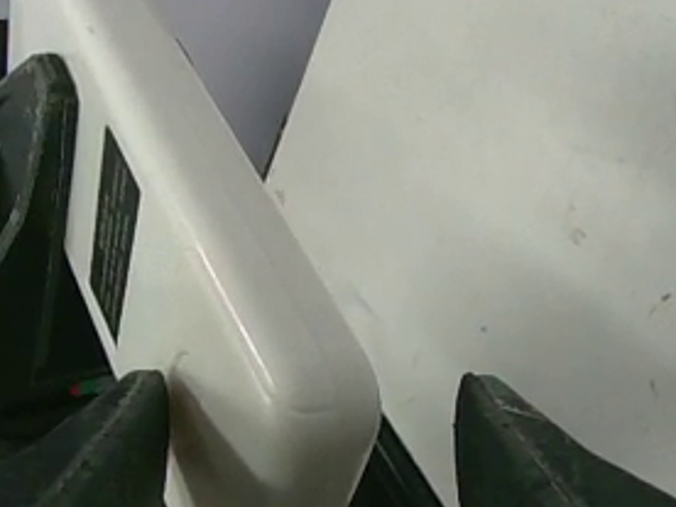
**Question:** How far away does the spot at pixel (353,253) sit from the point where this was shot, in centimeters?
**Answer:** The depth is 53.8cm.

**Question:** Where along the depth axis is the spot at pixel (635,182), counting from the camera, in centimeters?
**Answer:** Roughly 36.0cm.

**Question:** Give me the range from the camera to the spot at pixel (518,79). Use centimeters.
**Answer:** Looks like 43.3cm.

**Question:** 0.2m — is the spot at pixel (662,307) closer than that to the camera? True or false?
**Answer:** False.

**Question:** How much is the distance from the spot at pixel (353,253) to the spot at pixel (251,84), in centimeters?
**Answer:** That's roughly 20.7cm.

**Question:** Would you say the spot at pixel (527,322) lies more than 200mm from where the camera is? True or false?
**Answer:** True.

